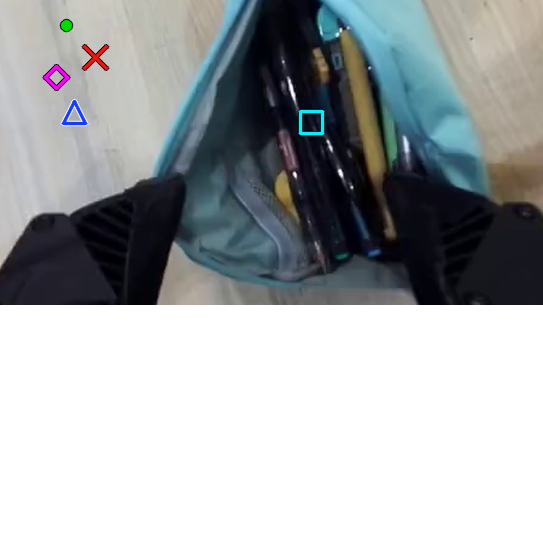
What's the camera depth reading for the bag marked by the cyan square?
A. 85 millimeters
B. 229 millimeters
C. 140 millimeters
B. 229 millimeters
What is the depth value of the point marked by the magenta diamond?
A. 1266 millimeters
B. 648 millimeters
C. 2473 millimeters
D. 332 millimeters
D. 332 millimeters
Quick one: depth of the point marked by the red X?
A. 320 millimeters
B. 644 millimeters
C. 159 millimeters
A. 320 millimeters
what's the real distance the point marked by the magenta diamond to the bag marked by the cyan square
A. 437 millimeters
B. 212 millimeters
B. 212 millimeters
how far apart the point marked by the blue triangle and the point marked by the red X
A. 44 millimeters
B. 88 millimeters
A. 44 millimeters
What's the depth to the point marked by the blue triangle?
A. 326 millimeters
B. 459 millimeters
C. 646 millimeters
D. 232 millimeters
A. 326 millimeters
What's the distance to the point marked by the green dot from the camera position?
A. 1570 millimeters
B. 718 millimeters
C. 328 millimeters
C. 328 millimeters
